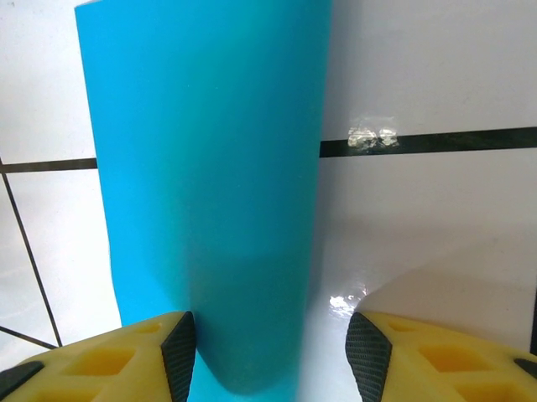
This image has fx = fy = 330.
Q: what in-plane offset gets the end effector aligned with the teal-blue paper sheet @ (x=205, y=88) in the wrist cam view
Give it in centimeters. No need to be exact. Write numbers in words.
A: left by two centimetres, up by six centimetres
